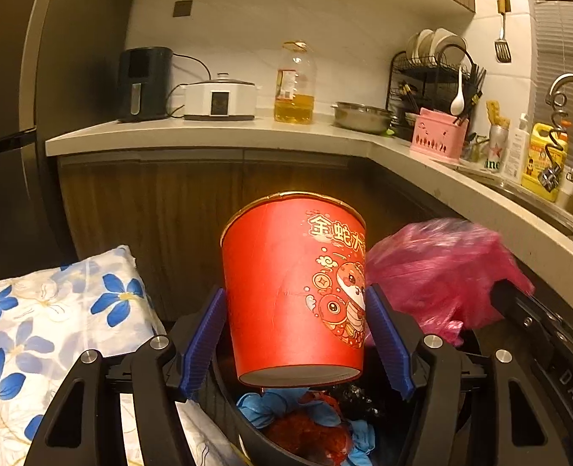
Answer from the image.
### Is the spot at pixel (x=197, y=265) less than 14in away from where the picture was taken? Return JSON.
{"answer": false}

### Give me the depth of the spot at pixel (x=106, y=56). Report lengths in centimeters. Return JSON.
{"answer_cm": 69.1}

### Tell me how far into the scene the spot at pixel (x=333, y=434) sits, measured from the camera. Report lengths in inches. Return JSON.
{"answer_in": 8.7}

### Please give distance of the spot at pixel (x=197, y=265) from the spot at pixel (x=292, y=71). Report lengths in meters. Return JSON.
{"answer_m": 0.755}

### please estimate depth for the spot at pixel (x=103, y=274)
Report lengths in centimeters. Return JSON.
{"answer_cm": 30.9}

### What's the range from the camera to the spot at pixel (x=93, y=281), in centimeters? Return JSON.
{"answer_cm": 29.6}

